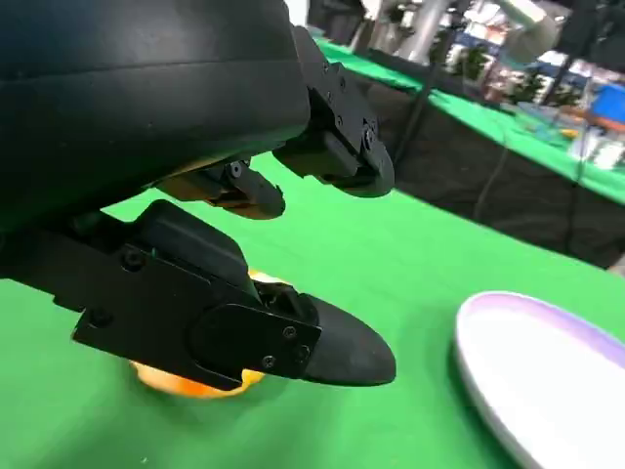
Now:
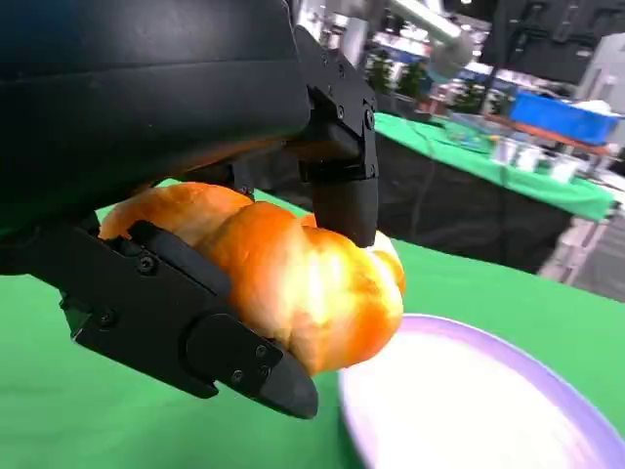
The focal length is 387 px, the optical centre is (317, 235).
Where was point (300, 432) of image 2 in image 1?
[419, 384]
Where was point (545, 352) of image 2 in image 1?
out of view
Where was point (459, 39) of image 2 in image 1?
[541, 23]
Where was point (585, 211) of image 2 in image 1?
out of view
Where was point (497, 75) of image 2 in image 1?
[570, 66]
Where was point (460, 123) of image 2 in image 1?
[531, 114]
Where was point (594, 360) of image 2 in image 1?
out of view
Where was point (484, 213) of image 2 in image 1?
[553, 208]
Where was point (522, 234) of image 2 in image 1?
[590, 233]
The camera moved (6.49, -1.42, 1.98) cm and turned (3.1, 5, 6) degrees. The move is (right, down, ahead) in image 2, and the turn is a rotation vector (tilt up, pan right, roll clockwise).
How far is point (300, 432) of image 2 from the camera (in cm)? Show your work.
In image 1: (419, 384)
Lens distortion: small
Without the rotation = (419, 384) rotated by (-3.1, -5, -6) degrees = (401, 395)
Shift in x = 401 - 300 = 101 px
Pixels from centre = 401 - 317 = 84 px
Depth = (focal length · move right - pixels from centre · move ahead) / shift = (387 · 6.49 - 84 · 1.98) / 101 = (2511.63 - 166.32) / 101 = 2345.31 / 101 = 23.2 cm
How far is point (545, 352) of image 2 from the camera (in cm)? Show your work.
In image 1: out of view, so can't triangulate
Depth ≈ 37.4 cm
